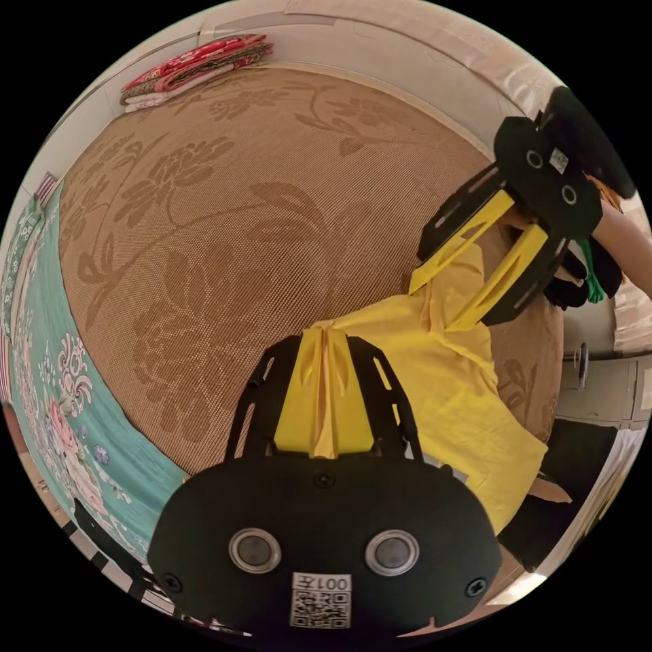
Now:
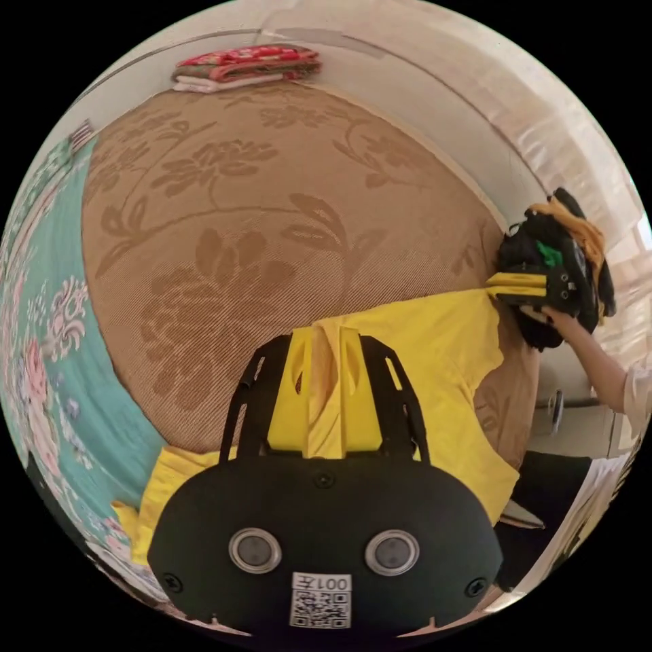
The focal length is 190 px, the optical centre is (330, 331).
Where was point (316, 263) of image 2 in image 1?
[293, 260]
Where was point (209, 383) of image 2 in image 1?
[208, 414]
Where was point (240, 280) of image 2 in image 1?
[214, 301]
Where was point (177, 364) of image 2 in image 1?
[175, 401]
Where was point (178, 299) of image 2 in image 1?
[160, 335]
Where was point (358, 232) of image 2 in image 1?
[338, 211]
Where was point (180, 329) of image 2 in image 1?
[169, 365]
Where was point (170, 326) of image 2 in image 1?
[159, 364]
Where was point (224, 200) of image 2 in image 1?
[182, 214]
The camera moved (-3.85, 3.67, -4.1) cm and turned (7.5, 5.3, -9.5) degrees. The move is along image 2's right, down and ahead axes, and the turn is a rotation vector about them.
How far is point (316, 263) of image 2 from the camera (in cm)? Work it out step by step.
Same point in image 1: (293, 260)
Lens distortion: small
With the camera's turn undone = (293, 260) rotated by (-7.5, -5.3, 9.5) degrees = (286, 280)
Parallax in x = 286 - 316 = -30 px
Pixels from centre = 286 - 330 = -44 px
Depth = (focal length * move right - pixels from centre * move ahead) / parallax = (190 * (-3.85) - (-44) * (-4.1)) / (-30) = (-731.5 - 180.4) / (-30) = -911.9 / (-30) = 30.4 cm
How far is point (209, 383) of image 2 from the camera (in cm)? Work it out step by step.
Same point in image 1: (208, 414)
Lens distortion: too large to triangulate
Depth by eye ≈ 22.3 cm
